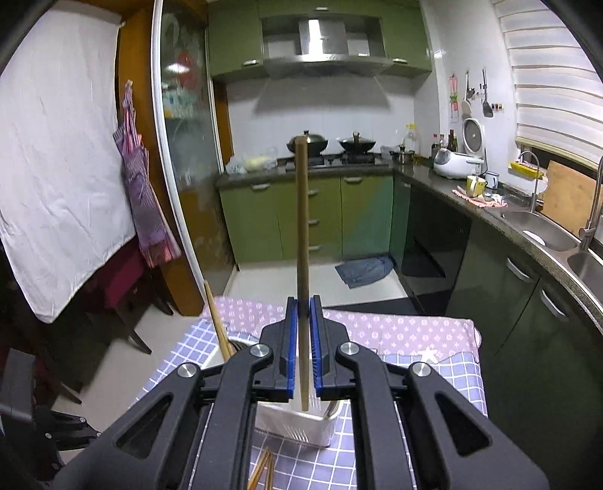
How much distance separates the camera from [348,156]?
5.502 feet

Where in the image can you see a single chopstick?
(302, 210)

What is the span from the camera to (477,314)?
716 millimetres

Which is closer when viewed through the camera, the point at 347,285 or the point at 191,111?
the point at 191,111

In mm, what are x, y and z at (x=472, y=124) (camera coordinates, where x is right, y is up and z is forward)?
(1114, 805, 1021)

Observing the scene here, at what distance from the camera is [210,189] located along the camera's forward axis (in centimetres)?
149.7

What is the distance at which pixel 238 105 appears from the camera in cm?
174.7

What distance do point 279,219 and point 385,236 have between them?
851mm

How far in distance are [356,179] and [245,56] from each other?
1.270 m

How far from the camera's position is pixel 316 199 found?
1.624 meters

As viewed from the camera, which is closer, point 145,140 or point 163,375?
point 163,375

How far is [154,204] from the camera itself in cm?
101.1

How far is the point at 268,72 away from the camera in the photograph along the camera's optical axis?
142.4cm

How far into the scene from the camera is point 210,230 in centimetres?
148.5

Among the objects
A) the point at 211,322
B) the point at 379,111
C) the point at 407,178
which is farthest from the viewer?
the point at 379,111

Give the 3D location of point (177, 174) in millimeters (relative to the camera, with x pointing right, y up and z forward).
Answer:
(-652, 399, 1068)

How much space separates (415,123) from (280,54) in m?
1.404

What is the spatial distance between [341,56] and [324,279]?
1705mm
